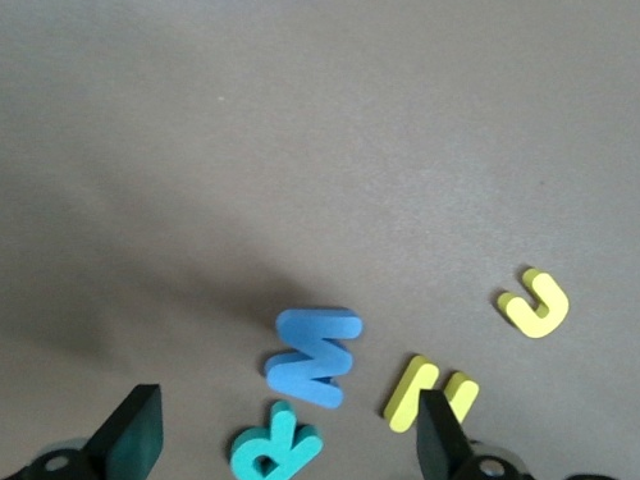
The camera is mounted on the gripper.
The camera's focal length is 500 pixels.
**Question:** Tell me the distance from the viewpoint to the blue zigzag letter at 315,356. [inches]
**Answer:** Around 7.5 inches

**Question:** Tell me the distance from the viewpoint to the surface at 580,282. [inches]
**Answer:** Around 8.3 inches

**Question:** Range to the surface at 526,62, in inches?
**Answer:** Around 7.3 inches

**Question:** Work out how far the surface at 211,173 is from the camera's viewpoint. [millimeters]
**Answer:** Around 175 millimeters

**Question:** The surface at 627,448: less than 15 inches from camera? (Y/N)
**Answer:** Y

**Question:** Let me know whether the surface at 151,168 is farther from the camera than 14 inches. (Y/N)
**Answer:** N

